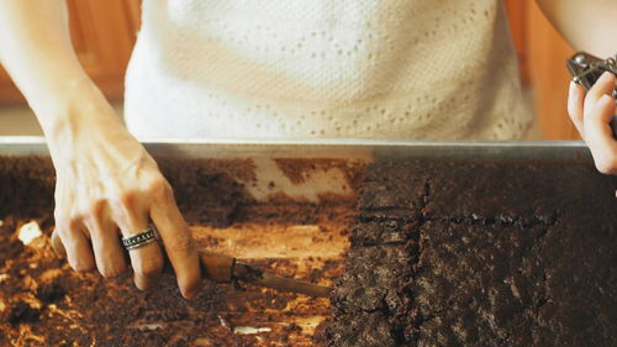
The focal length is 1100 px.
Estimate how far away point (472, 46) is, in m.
0.99
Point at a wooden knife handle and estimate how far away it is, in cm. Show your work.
Position in the image: (216, 267)
Opposite edges: (199, 257), (232, 274)
Apparent size = sqrt((232 - 199)**2 + (274 - 257)**2) = 37 px
Actual size ~ 2.8 cm
Depth = focal length * actual size / apparent size = 1100 * 2.8 / 37 = 83.2 cm
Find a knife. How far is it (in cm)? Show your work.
Position in the image: (236, 272)
Opposite edges: (51, 240), (330, 289)
Apparent size = sqrt((330 - 51)**2 + (289 - 240)**2) = 283 px
Actual size ~ 21.7 cm
Depth = focal length * actual size / apparent size = 1100 * 21.7 / 283 = 84.3 cm
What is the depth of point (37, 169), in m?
0.98
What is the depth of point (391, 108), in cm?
97.8
